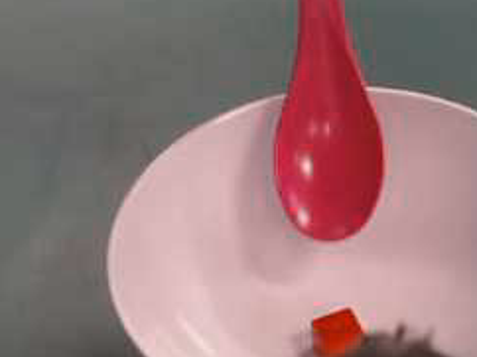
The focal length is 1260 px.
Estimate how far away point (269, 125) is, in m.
0.395
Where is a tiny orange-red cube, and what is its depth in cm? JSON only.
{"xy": [336, 332], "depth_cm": 38.2}
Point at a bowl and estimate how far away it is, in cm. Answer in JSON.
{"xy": [468, 259], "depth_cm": 39.6}
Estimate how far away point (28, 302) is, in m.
0.409
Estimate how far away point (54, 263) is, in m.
0.421
